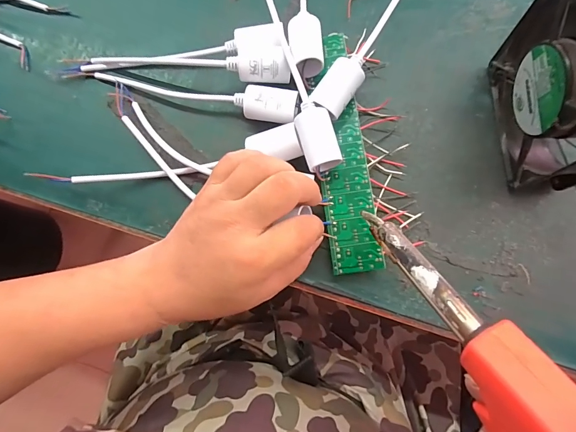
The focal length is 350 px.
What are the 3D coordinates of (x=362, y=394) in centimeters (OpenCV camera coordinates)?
(6.9, 16.0, 32.6)

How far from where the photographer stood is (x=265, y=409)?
272 mm

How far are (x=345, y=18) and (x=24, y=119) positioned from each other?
30.8cm

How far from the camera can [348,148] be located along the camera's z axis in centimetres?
27.8

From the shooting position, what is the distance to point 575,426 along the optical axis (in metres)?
0.14

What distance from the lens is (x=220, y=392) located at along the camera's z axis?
284mm

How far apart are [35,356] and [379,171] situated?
274 mm

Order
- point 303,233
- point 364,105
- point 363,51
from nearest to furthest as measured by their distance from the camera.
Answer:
point 303,233 → point 363,51 → point 364,105

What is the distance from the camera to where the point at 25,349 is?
0.24 metres

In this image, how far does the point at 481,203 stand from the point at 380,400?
0.664 ft

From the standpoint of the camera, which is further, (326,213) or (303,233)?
(326,213)

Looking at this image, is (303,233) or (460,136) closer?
(303,233)

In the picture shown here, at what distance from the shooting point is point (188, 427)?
0.842 ft

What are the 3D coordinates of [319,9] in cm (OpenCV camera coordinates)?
(3.1, -19.7, 31.5)

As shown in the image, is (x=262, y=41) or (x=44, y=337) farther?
(x=262, y=41)

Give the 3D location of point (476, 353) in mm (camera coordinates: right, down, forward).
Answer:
(88, 63, 163)

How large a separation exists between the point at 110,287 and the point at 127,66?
0.20m

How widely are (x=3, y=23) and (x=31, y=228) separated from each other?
664mm

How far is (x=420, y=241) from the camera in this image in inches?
10.83

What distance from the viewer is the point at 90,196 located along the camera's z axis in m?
0.30

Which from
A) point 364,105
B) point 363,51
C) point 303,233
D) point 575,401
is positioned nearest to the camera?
point 575,401

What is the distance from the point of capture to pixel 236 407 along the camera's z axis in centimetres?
27.0

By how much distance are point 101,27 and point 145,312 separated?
0.910ft
